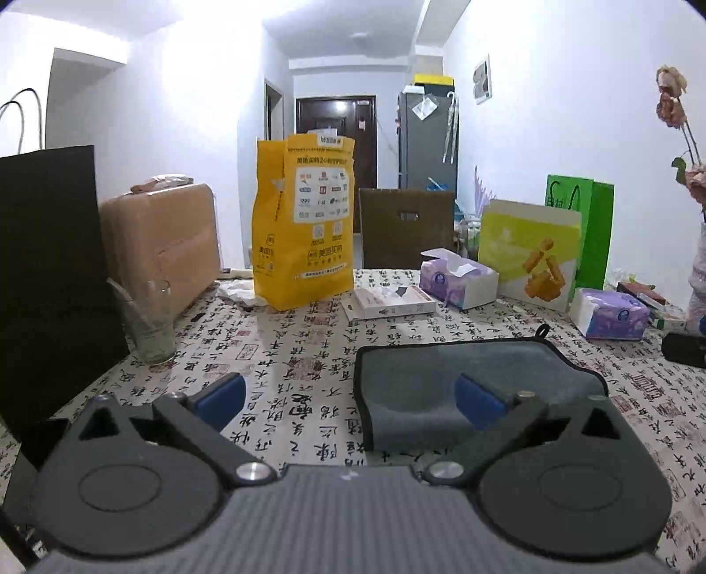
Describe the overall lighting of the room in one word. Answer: Bright
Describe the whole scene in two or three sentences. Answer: A gripper with dark fingers and blue tips faces a table covered with a cloth printed with black characters. On the table are a grey mat with a black edge, a tall yellow bag, a green bag, a clear glass and several boxes. Behind it is a white-walled room with a dark door and a tall grey appliance that looks like a refrigerator.
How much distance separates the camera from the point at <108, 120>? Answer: Estimated at 238.1cm.
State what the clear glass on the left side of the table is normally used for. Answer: Holding drinks
